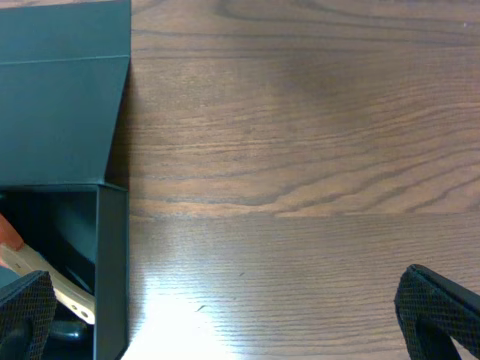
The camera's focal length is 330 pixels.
Distance from the end of the fingers to the lid at 24,135, please. Give it in metres. Reply in plain English. -> approx 0.324 metres
